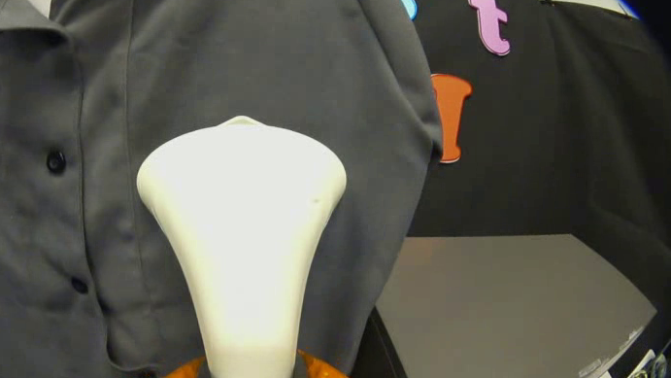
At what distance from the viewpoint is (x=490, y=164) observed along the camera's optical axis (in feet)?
3.563

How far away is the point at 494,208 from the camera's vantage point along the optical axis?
1.149 metres

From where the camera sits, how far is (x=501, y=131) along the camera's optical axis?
1047 mm

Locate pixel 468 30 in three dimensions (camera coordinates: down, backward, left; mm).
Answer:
(-646, -893, -523)

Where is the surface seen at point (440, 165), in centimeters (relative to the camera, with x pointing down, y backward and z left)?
(-9.9, -105.5, -37.3)

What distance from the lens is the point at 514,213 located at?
116.6 centimetres

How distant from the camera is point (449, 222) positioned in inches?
44.74

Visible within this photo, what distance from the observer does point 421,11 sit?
844 mm

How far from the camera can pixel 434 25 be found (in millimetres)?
871

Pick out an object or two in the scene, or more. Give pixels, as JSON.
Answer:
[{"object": "white garment steamer", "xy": [244, 256]}, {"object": "grey counter", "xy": [496, 324]}, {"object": "grey shirt", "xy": [40, 188]}]

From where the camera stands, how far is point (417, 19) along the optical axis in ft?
2.798
